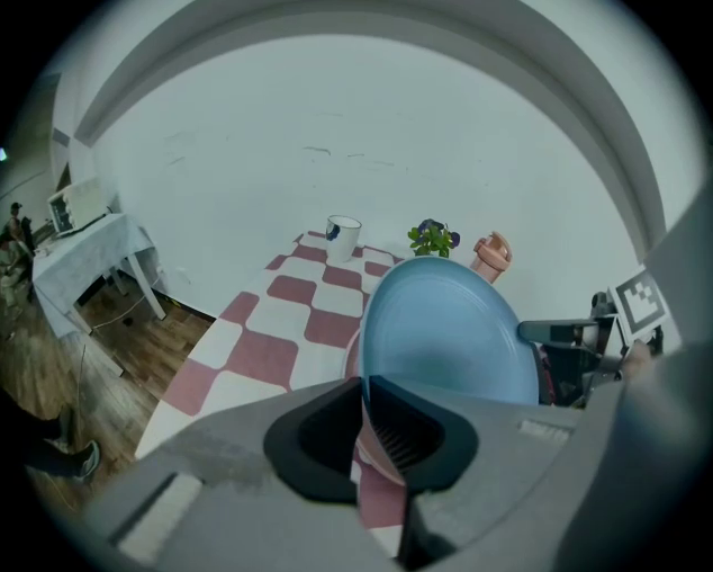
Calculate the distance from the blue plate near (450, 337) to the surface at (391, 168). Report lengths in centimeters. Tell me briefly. Just about 41.0cm.
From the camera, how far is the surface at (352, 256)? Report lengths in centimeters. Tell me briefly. Maybe 43.6cm.
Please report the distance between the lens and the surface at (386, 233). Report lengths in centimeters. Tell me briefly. Close to 47.4cm.
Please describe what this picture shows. A gripper holds a blue plate above a table with a checkered cloth, on which a mug, a small flowering plant and a pinkish container also stand, against a plain white wall.
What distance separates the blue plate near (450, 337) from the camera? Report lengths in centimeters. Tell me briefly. Roughly 16.8cm.
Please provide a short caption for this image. Gripper holding a plate over a table
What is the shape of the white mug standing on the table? The mug is roughly cylindrical.
